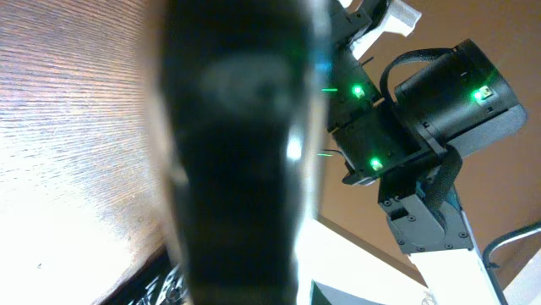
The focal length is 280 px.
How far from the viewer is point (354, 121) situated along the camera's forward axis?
0.227 m

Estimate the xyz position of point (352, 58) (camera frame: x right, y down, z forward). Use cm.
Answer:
(6.8, -7.9, 22.8)

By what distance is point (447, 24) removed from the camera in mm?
773

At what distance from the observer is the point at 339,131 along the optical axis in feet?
0.773

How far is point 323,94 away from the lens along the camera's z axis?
23.1 cm

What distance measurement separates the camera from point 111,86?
0.163m

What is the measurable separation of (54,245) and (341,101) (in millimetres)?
233

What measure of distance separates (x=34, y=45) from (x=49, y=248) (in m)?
0.134

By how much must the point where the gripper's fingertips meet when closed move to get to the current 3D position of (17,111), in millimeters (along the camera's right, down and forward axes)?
(-113, -52, 27)

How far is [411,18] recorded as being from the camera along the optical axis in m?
0.266

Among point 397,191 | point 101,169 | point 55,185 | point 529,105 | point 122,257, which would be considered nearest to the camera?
point 55,185

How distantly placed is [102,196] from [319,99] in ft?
0.614

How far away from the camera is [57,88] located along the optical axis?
134 mm

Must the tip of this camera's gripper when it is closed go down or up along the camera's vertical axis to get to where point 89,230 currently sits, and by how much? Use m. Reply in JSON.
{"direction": "down", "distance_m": 0.025}

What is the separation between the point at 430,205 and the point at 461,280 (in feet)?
0.326

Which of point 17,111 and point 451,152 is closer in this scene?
point 17,111

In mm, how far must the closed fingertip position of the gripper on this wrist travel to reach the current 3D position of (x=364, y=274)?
946

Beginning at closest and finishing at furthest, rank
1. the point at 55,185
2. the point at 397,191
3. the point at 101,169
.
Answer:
the point at 55,185 < the point at 101,169 < the point at 397,191

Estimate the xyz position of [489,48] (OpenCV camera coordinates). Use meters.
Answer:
(0.607, -0.288, 0.752)

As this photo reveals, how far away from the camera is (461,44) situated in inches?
7.55

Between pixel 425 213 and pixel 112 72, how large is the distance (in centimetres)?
24.6

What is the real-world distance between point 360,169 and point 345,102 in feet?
0.190

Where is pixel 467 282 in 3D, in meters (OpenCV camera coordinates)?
(0.183, 0.120, 0.253)

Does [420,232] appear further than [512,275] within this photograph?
No

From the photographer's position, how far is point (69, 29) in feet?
0.412

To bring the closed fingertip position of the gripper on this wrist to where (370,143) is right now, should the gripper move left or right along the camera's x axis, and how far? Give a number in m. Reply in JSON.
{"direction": "right", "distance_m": 0.083}

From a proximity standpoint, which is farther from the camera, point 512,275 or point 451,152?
point 512,275
